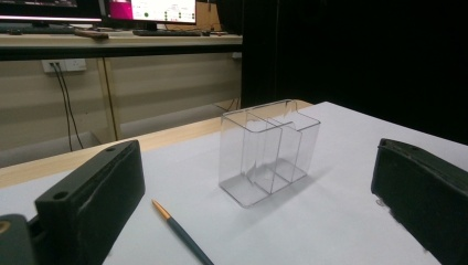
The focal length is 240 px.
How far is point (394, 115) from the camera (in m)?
1.126
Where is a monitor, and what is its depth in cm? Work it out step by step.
Location: (150, 13)
Edges: (106, 14), (195, 14)
Span in the image = 195 - 106 = 89 px
True span ≈ 62.1 cm
Depth = focal length * true span / span in the image = 240 * 62.1 / 89 = 167.5 cm
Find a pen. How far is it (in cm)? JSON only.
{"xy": [176, 228], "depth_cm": 24.6}
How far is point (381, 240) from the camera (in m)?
0.254
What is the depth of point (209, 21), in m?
2.230
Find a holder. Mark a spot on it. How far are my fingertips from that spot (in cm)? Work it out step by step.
Where the fingertips would meet: pixel (254, 148), depth ≈ 11.4 cm
Holder: pixel (268, 133), depth ≈ 25.1 cm
Forward = object depth - fingertip depth = 25.1 - 11.4 = 13.7 cm
Right of the fingertips ≈ 2.6 cm
Down from the fingertips ≈ -0.7 cm
Distance = sqrt(forward^2 + right^2 + down^2) = sqrt(13.7^2 + 2.6^2 + (-0.7)^2) = 14.0 cm
